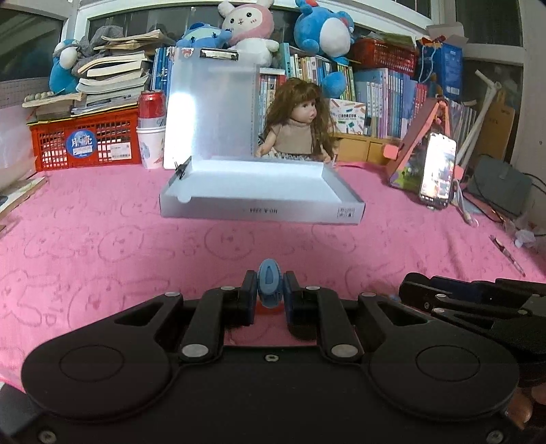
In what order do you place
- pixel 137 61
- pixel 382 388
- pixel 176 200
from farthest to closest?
pixel 137 61
pixel 176 200
pixel 382 388

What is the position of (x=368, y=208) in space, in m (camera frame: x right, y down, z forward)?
(0.177, -0.011, 0.443)

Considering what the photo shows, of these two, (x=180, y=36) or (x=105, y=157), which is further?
(x=180, y=36)

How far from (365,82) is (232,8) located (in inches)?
18.98

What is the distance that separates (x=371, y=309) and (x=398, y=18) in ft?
3.53

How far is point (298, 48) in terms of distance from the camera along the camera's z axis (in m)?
0.65

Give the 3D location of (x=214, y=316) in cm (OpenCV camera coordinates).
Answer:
(-1.8, 3.3, 7.7)

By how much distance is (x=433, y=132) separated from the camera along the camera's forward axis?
1.555 ft

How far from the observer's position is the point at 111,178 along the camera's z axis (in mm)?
469

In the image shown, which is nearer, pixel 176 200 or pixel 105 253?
pixel 105 253

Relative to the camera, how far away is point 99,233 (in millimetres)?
288

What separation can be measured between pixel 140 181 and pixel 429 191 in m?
0.61

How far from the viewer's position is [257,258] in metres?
0.28

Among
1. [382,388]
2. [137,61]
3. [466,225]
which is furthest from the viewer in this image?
[137,61]

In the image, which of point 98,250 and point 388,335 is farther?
point 98,250

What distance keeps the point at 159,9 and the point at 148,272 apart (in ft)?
2.89

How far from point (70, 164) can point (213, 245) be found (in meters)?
0.57

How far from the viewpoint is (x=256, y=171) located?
0.55 m

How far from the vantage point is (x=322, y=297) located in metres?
0.09

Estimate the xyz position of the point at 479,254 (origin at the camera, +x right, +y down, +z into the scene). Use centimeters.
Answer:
(35.4, 6.8, 32.1)

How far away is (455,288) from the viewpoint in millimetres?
155

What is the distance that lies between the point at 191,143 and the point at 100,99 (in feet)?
0.92

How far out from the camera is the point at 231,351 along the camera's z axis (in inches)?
2.40
